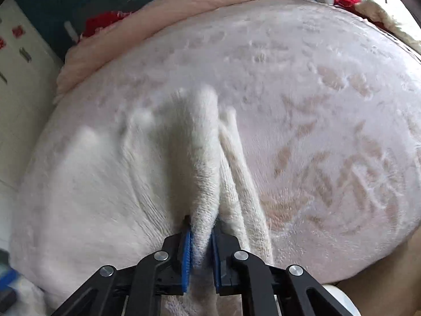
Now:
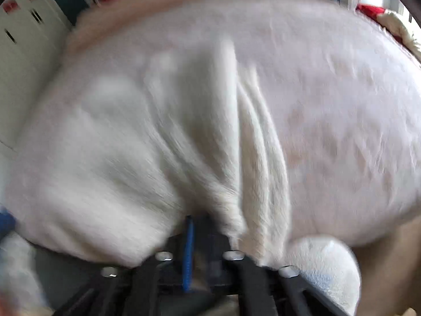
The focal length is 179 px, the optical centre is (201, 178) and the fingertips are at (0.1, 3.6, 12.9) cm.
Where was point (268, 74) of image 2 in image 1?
[250, 103]
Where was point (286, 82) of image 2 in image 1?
[270, 108]
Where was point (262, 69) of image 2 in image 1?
[243, 99]
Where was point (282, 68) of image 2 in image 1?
[265, 92]
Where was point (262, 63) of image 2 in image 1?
[244, 92]
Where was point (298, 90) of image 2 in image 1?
[284, 115]
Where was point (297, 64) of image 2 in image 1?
[281, 84]
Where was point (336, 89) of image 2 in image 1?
[325, 104]
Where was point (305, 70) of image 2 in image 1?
[290, 90]
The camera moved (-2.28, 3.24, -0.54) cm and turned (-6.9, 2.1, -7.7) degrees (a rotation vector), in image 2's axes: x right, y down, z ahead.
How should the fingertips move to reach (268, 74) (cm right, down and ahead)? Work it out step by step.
Match in image 1: (250, 103)
Lens distortion: too large to triangulate
Depth ≈ 20.5 cm
Right of the camera ≈ 9.3 cm
Down from the camera ≈ -14.5 cm
From the fingertips = (right, down, depth) − fingertips = (9.3, -14.5, 20.5) − (0.1, 3.6, 12.9) = (9.2, -18.1, 7.6) cm
If I closed now, would that point be between the fingertips? no
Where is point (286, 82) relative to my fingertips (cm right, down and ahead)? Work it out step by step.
Match in image 1: (270, 108)
Lens distortion: too large to triangulate
Depth ≈ 19.2 cm
Right of the camera ≈ 11.2 cm
Down from the camera ≈ -12.7 cm
From the fingertips = (right, down, depth) − fingertips = (11.2, -12.7, 19.2) − (0.1, 3.6, 12.9) = (11.1, -16.3, 6.3) cm
If I closed now, would that point be between the fingertips? no
